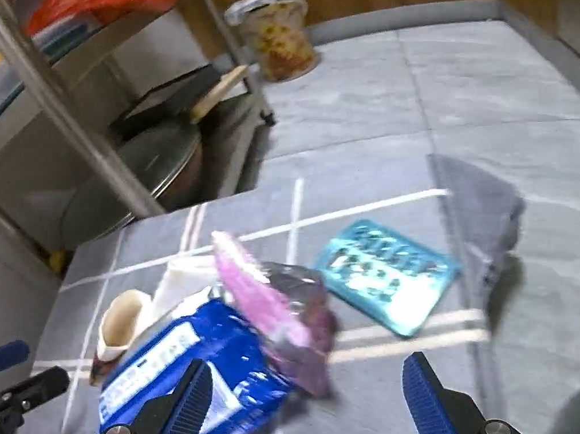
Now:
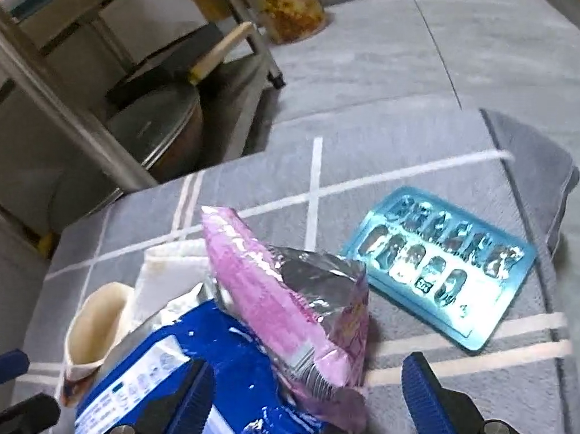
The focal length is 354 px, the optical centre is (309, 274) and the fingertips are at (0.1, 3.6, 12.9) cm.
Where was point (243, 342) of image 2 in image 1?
[239, 326]
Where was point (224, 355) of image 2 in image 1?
[225, 335]
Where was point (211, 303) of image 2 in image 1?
[217, 300]
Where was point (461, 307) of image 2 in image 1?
[396, 305]
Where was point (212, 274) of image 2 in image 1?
[218, 279]
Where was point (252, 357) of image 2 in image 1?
[245, 337]
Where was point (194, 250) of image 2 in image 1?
[205, 263]
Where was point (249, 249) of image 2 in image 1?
[246, 262]
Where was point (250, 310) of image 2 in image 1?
[246, 303]
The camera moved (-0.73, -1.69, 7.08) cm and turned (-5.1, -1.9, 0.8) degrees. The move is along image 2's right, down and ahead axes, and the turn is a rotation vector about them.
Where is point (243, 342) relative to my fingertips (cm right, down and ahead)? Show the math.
Same point in image 1: (239, 326)
Lens distortion: small
Corrected for the turn = (239, 326) rotated by (5.1, 1.9, -0.8) degrees = (252, 295)
Shift in y = 295 - 342 = -47 px
Pixels from centre = 295 - 274 = 21 px
Depth = (focal length × move down - pixels from centre × move ahead) / shift = (354 × (-1.69) - 21 × 7.08) / (-47) = (-598.26 - 148.68) / (-47) = -746.94 / (-47) = 15.9 cm
Right of the camera = (x - centre x) × depth / focal length = (243 - 309) × 15.9 / 354 = -3.0 cm
Down from the camera = (y - centre y) × depth / focal length = (342 - 274) × 15.9 / 354 = 3.1 cm
Offset = (right, down, depth) - fingertips = (-3.0, 3.1, 15.9) - (0.1, 3.6, 12.9) = (-3.1, -0.5, 3.0) cm
Would the fingertips close on that exact spot? no
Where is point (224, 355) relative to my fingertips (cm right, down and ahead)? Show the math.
Same point in image 1: (225, 335)
Lens distortion: small
Corrected for the turn = (225, 335) rotated by (5.1, 1.9, -0.8) degrees = (239, 304)
Shift in y = 304 - 355 = -51 px
Pixels from centre = 304 - 274 = 30 px
Depth = (focal length × move down - pixels from centre × move ahead) / shift = (354 × (-1.69) - 30 × 7.08) / (-51) = (-598.26 - 212.4) / (-51) = -810.66 / (-51) = 15.9 cm
Right of the camera ≈ -4.0 cm
Down from the camera ≈ 3.8 cm
Offset = (right, down, depth) - fingertips = (-4.0, 3.8, 15.9) - (0.1, 3.6, 12.9) = (-4.1, 0.2, 3.0) cm
Would the fingertips close on that exact spot? no
